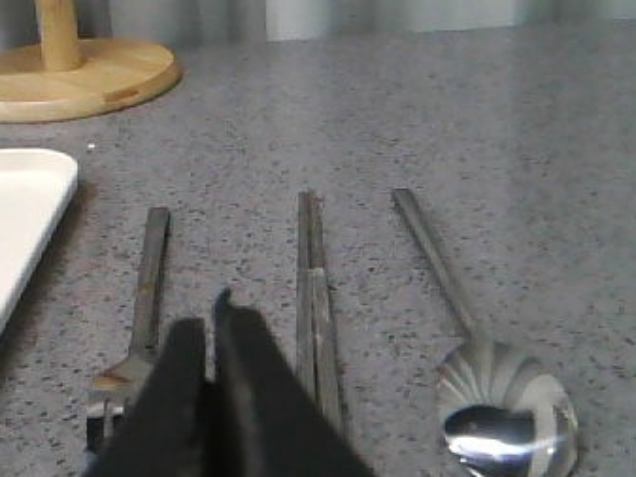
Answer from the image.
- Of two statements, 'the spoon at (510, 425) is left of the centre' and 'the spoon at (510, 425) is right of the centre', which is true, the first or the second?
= the second
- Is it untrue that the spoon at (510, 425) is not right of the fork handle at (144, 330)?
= yes
